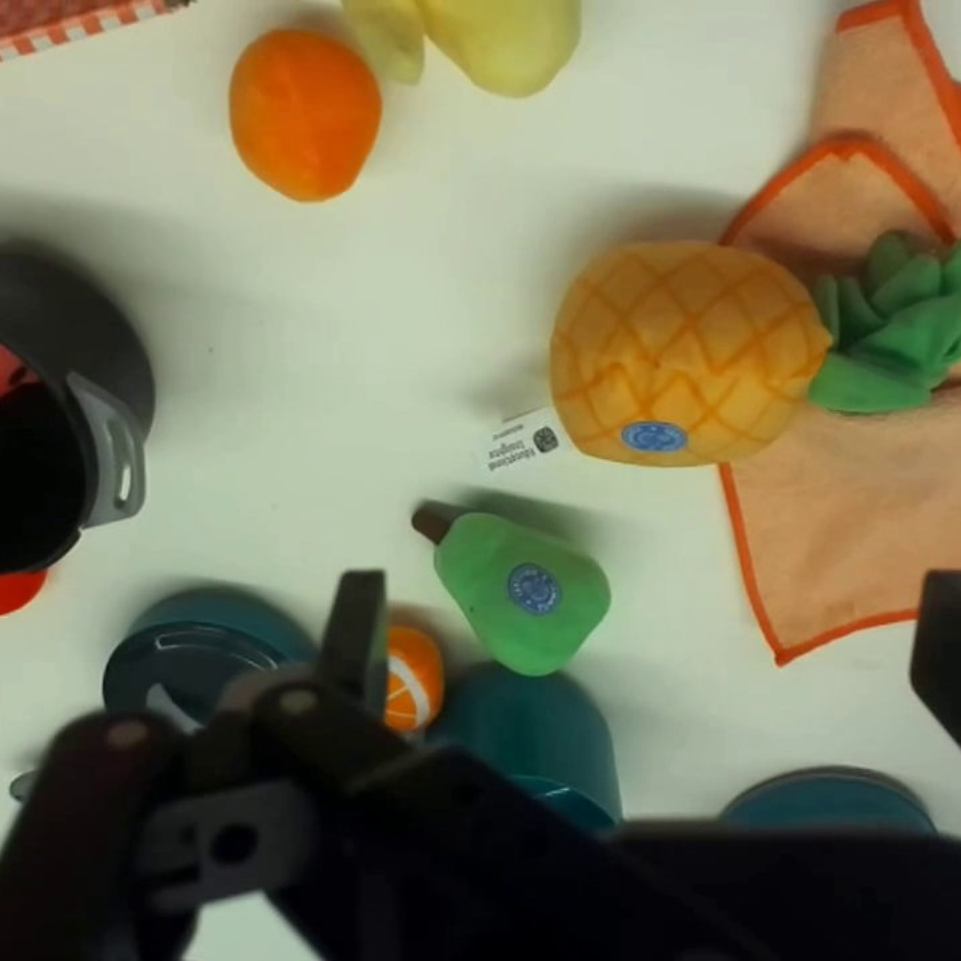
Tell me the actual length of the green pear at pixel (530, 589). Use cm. About 9.8 cm, I think.
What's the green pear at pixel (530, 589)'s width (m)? About 0.051 m across.
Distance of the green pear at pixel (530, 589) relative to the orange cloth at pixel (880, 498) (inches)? Close to 6.3 in.
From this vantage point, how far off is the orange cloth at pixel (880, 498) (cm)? Somewhere near 43.4 cm.
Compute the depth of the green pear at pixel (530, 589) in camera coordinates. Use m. Depth: 0.429 m.
